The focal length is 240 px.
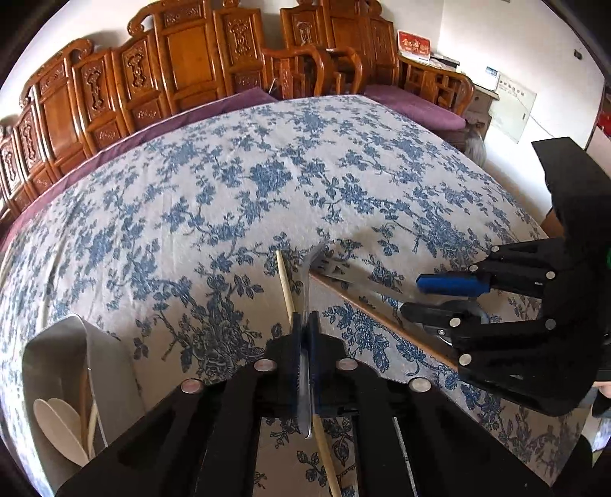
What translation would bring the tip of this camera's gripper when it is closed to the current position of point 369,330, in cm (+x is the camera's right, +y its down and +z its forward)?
(4.7, 1.5, 2.8)

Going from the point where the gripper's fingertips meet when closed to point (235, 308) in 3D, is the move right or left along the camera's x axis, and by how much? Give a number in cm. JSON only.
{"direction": "left", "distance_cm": 5.2}

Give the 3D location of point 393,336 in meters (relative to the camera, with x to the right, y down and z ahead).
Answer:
(0.064, 0.055, 0.156)

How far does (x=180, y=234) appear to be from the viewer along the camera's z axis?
211mm

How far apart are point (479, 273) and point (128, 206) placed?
38.2 cm

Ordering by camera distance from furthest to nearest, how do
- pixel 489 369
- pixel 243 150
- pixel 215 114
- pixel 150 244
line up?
pixel 215 114, pixel 243 150, pixel 150 244, pixel 489 369

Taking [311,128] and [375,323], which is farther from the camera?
[311,128]

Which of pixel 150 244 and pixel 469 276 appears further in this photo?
pixel 150 244

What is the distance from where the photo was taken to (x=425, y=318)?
0.14 meters

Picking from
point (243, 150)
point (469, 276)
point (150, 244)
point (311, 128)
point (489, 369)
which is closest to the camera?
point (489, 369)

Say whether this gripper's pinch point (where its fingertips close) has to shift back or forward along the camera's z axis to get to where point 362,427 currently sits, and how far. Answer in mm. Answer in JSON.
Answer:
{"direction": "back", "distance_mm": 79}

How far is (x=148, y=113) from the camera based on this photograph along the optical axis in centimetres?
71.2

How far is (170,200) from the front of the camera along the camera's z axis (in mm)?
243

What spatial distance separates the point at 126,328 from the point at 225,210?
0.15 metres

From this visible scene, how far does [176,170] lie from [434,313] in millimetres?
346

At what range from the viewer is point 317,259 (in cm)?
19.4

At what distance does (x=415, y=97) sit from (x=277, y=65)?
68.2 centimetres

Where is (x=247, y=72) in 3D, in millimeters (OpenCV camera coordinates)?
(-261, -851, 790)

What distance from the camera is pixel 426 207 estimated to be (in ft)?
0.77

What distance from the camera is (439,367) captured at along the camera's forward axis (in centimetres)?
13.9

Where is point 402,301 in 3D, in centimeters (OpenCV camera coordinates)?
(7.6, 3.2, 17.1)

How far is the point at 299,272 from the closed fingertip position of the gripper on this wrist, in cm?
6.2

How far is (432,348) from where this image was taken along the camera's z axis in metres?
0.15

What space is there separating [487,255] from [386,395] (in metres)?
0.22

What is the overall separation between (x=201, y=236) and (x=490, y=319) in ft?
0.92

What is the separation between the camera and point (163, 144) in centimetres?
34.2

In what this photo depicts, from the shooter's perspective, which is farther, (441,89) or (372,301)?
(441,89)
